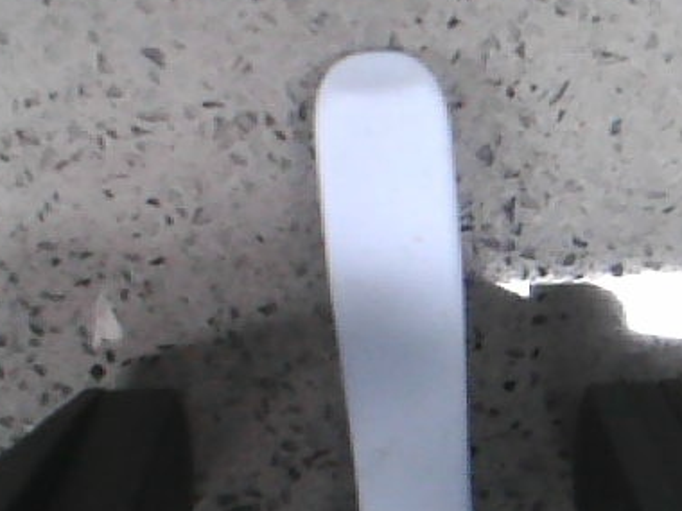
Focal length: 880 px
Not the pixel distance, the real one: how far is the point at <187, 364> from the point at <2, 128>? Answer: Around 1.7 inches.
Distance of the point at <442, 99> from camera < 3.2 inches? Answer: No.
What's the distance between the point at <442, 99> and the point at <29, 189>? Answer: Around 2.4 inches.
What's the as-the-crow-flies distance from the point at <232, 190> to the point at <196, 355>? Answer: Around 1.0 inches.
